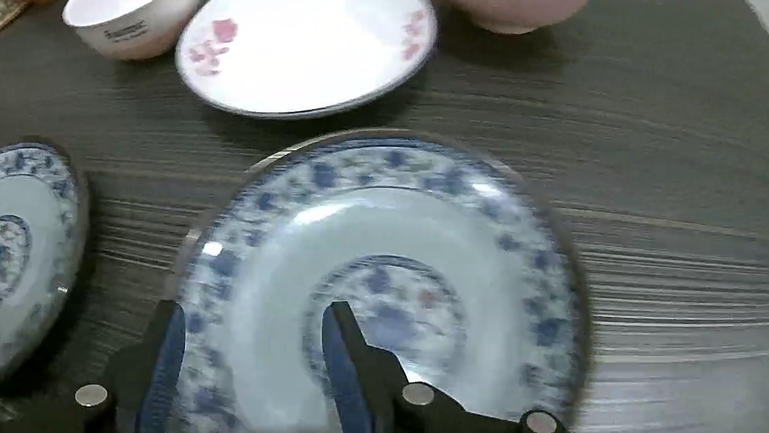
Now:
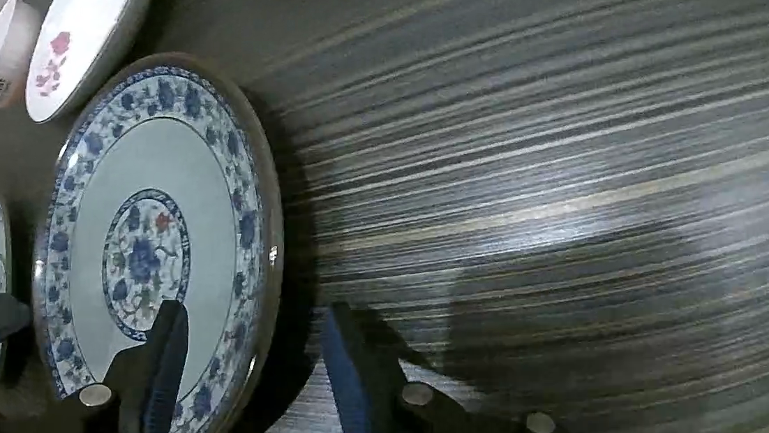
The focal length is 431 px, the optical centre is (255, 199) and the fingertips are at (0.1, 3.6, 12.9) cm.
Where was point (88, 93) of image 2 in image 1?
[327, 121]
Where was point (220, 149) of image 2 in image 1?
[523, 258]
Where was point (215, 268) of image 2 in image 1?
[498, 356]
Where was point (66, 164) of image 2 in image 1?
[269, 178]
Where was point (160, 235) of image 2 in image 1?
[423, 310]
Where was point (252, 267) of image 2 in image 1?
[555, 362]
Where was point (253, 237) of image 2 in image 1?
[559, 339]
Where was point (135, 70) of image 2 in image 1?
[418, 137]
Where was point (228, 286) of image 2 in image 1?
[510, 373]
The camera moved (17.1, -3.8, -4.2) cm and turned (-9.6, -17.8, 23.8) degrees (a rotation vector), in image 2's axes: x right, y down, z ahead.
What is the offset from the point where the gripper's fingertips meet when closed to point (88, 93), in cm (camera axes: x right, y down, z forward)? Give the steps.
Same point in image 1: (327, 121)
Lens distortion: small
Without the rotation = (327, 121) rotated by (9.6, 17.8, -23.8) degrees = (419, -23)
Disparity in x = 419 − 88 = 331 px
Pixels from centre = 419 − 255 = 164 px
Depth = (focal length × move right − pixels from centre × move ahead) ÷ disparity = (431 × 17.1 − 164 × (-4.2)) ÷ 331 = (7370.1 − (-688.8)) ÷ 331 = 8058.9 ÷ 331 = 24.3 cm
Right of the camera ≈ -10.2 cm
Down from the camera ≈ -6.5 cm
From the fingertips = (right, down, depth) − fingertips = (-10.2, -6.5, 24.3) − (0.1, 3.6, 12.9) = (-10.3, -10.1, 11.4) cm
Would the fingertips close on that exact spot? no
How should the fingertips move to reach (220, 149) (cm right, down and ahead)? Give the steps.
Same point in image 1: (523, 258)
Lens distortion: too large to triangulate
Estimated depth ≈ 16.0 cm
Right of the camera = (x − centre x) × depth ÷ focal length = (220 − 255) × 16.0 ÷ 431 = -1.3 cm
Down from the camera = (y − centre y) × depth ÷ focal length = (149 − 199) × 16.0 ÷ 431 = -1.9 cm
From the fingertips = (right, down, depth) − fingertips = (-1.3, -1.9, 16.0) − (0.1, 3.6, 12.9) = (-1.4, -5.5, 3.1) cm
Would the fingertips close on that exact spot? no
